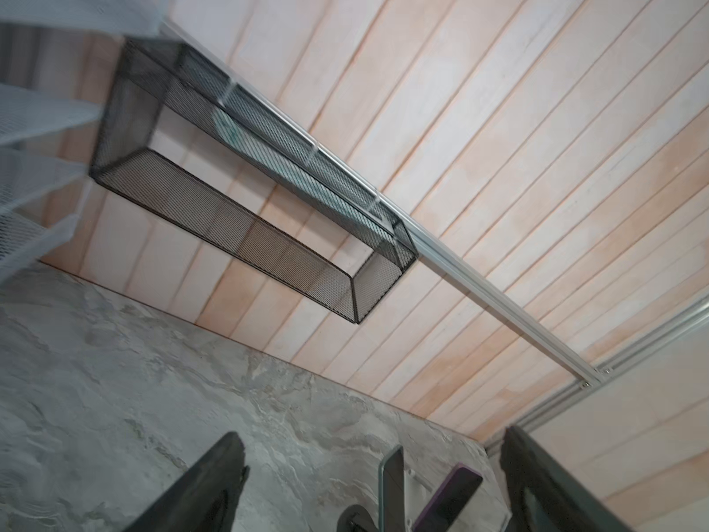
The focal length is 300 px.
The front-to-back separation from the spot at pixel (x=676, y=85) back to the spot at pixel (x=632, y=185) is 7.1 centimetres.
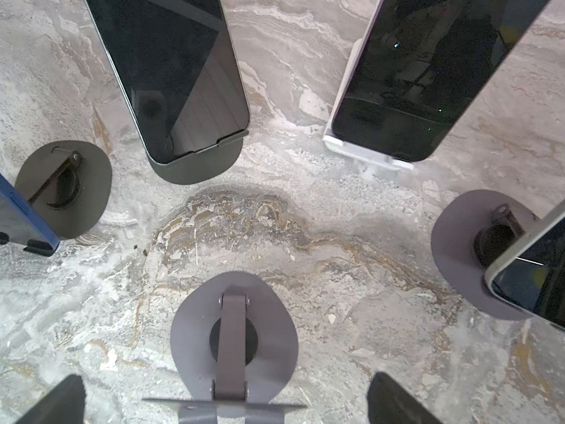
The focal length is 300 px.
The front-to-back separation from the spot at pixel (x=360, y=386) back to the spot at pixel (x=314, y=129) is 5.8 centimetres.
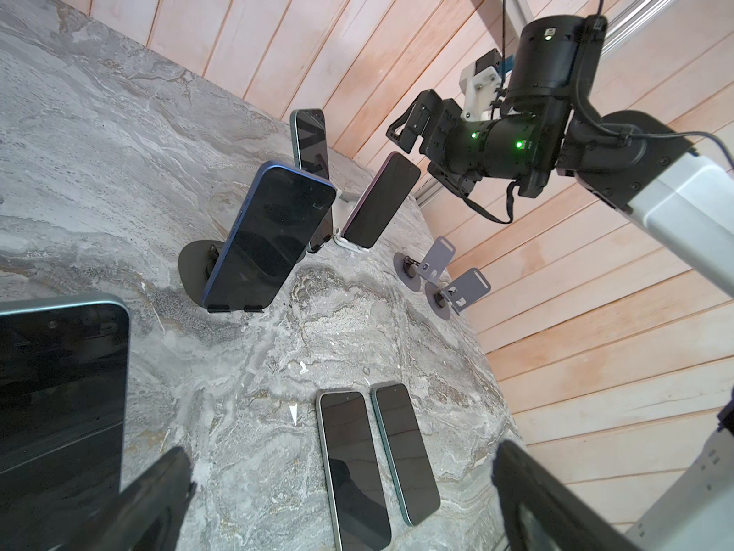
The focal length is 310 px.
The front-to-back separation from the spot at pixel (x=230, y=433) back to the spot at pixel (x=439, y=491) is 15.2 centimetres.
